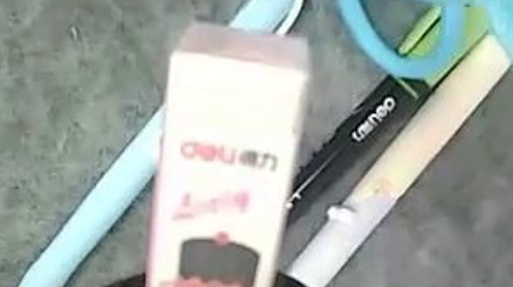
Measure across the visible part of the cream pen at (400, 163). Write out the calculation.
Actual span ≈ 1.3 cm
Edges: (385, 150), (417, 177)
Apparent span = √((417 − 385)² + (177 − 150)²) = 42 px
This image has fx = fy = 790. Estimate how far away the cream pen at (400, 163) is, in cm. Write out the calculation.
Distance = focal length × actual span / apparent span = 790 × 1.3 / 42 = 24.5 cm
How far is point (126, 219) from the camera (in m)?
0.24
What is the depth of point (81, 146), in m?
0.24
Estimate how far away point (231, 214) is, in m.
0.11
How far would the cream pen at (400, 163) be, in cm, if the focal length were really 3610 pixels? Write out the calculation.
Distance = focal length × actual span / apparent span = 3610 × 1.3 / 42 = 111.7 cm
